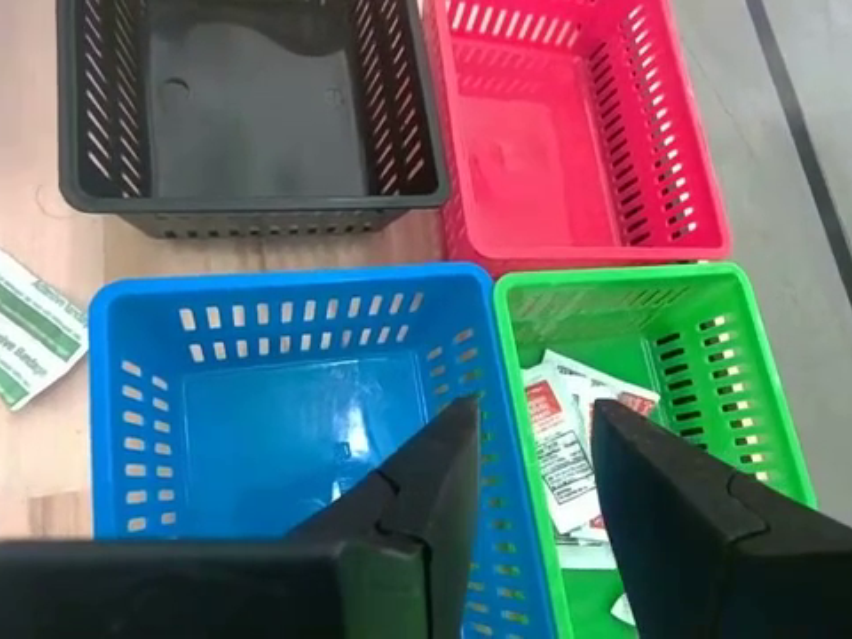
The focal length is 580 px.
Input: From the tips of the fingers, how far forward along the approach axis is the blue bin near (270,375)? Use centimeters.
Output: 9.4 cm in the pointing direction.
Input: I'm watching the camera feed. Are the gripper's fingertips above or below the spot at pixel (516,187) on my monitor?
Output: In the photo, the gripper's fingertips are below the spot at pixel (516,187).
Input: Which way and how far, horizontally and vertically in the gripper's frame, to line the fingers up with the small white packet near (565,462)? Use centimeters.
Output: It's 2.2 cm right and 7.3 cm down in the gripper's frame.
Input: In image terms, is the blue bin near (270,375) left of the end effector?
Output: yep
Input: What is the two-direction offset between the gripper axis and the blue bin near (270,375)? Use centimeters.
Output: The alignment correction needed for the blue bin near (270,375) in the gripper frame is 8.7 cm left and 3.6 cm down.
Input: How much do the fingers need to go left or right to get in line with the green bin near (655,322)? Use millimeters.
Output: Estimate: 67 mm right.
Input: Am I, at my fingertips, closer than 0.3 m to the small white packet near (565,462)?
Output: yep
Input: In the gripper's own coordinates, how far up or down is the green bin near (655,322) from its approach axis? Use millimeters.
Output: The up/down move of the end effector in its own frame that lines it up with the green bin near (655,322) is 35 mm down.
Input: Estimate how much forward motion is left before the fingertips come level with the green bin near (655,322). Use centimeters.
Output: Approximately 14.4 cm.
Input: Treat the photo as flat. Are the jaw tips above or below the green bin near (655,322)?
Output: The jaw tips appear below the green bin near (655,322) in the photo.
